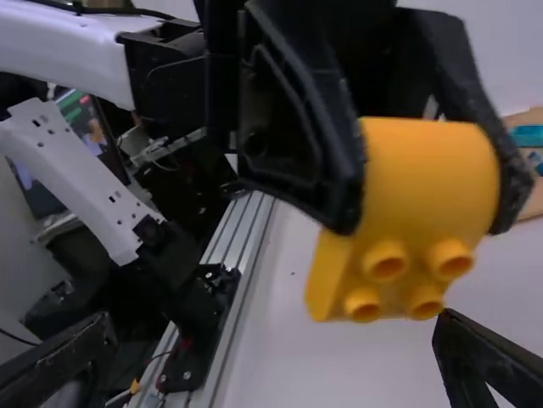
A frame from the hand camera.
1. At what distance from the camera does pixel (36, 231) appear?
It's 2037 mm away.
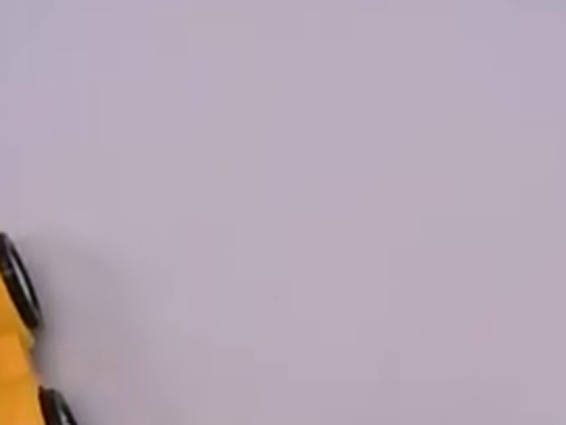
2. At what distance from the camera does pixel (277, 19) appear?
It's 285 mm away.
